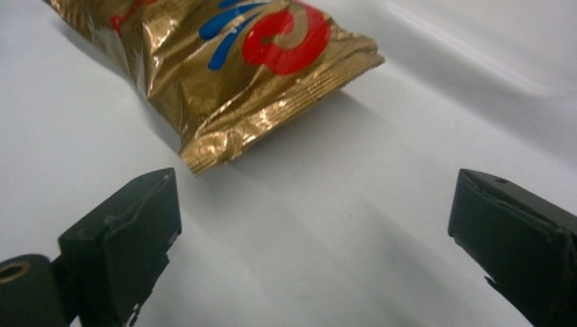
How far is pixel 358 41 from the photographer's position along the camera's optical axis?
13.5 centimetres

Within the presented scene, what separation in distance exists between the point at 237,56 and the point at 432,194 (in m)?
0.10

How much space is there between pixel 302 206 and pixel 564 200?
11.7 centimetres

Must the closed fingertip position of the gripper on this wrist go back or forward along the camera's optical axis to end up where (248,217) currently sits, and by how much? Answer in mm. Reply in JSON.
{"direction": "forward", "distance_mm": 18}

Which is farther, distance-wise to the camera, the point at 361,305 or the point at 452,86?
the point at 452,86

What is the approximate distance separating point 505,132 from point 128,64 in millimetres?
194

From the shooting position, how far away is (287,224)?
0.13 meters

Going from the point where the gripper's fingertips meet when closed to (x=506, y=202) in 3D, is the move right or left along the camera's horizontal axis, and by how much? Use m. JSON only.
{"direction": "right", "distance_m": 0.043}

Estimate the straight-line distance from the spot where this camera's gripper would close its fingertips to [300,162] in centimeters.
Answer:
3.1

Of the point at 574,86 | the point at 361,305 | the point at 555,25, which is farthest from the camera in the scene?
the point at 555,25

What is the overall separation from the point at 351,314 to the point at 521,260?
0.214 ft

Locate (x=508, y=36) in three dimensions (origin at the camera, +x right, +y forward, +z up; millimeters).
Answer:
(135, 180, 78)

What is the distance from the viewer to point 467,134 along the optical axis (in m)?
0.15

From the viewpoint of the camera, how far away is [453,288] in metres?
0.12

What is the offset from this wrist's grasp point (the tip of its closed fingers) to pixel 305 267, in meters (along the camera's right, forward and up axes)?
(-0.002, 0.008, -0.036)

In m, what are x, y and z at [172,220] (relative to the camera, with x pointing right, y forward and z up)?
(-0.033, 0.083, -0.016)

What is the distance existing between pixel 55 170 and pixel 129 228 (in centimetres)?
11.2

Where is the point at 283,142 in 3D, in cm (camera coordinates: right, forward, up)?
(-0.2, 14.8, 1.0)

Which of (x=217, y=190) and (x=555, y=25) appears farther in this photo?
(x=555, y=25)

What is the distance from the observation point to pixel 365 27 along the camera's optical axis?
0.610 ft

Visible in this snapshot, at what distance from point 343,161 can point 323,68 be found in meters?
0.04

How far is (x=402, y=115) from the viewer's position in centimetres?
15.4

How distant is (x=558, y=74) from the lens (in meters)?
0.17

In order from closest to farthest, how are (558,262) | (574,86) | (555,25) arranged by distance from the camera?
(558,262)
(574,86)
(555,25)

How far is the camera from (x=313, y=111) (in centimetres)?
15.7

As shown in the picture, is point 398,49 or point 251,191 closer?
point 251,191

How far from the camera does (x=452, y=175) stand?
0.454ft
